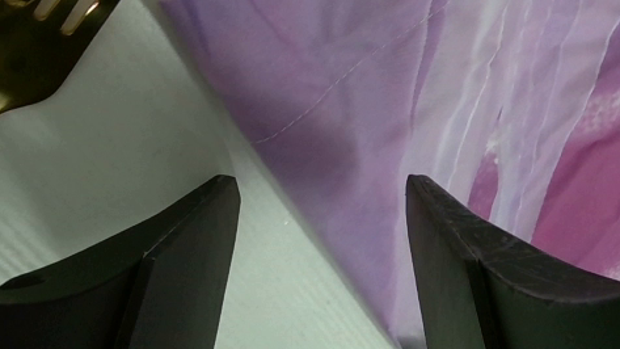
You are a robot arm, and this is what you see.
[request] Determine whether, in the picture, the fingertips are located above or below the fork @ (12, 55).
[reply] Below.
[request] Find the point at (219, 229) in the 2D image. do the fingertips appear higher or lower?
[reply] Higher.
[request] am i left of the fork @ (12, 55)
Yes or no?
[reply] No.
